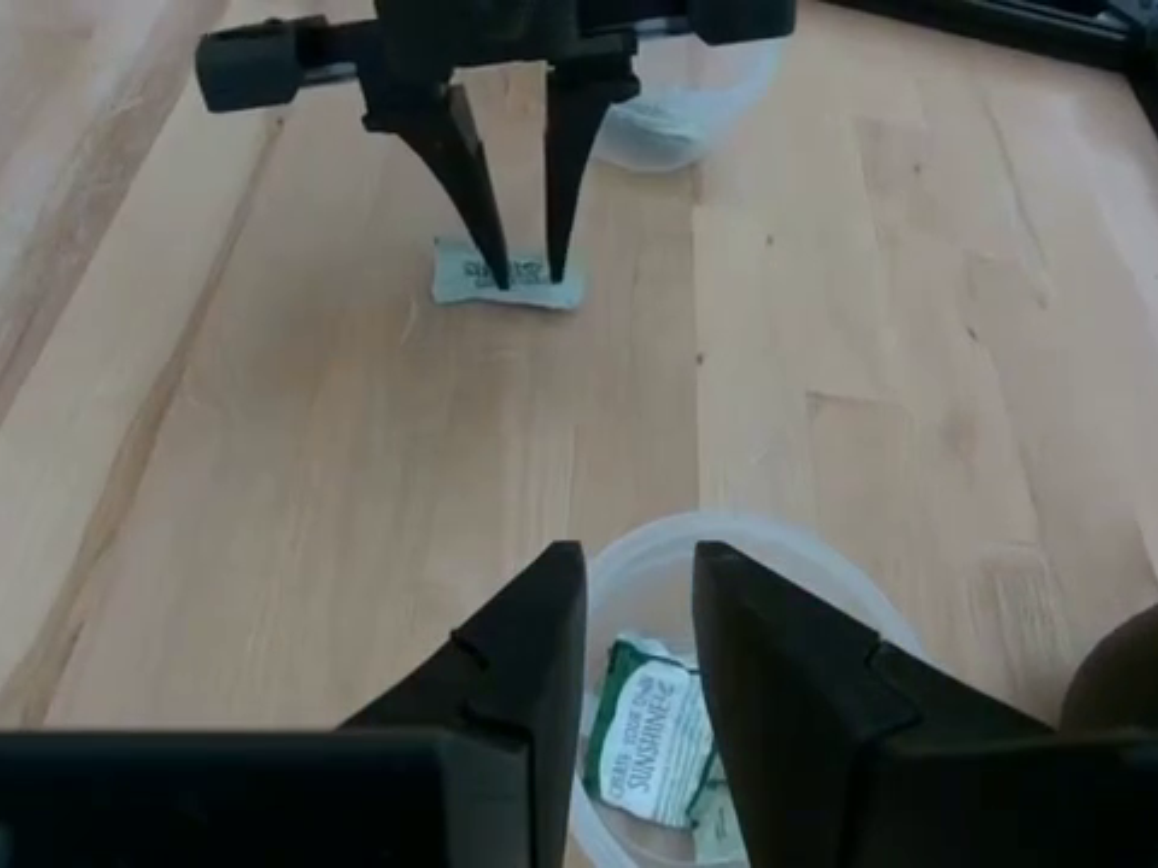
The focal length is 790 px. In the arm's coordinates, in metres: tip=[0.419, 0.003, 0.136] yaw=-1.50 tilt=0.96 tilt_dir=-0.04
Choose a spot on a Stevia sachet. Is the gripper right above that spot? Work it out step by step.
Stevia sachet: at (466, 278)
Spot straight below the gripper: (516, 773)
Error right in the image ~ -0.029 m
Error up in the image ~ 0.185 m
Image right, in the arm's axes = (cos(yaw), sin(yaw)) = (cos(-1.50), sin(-1.50)) = (0.071, -0.997)
Image up, in the arm's axes = (-sin(yaw), cos(yaw)) = (0.997, 0.071)
Move = error right * image right + error up * image up = -0.029 * (0.071, -0.997) + 0.185 * (0.997, 0.071) = (0.182, 0.042) m
Target = tip + move = (0.419, 0.003) + (0.182, 0.042) = (0.601, 0.045) m
Distance to move = sqrt(0.182**2 + 0.042**2) = 0.187 m
Lined up (within 0.02 m)? 0.187 >= 0.02, so no
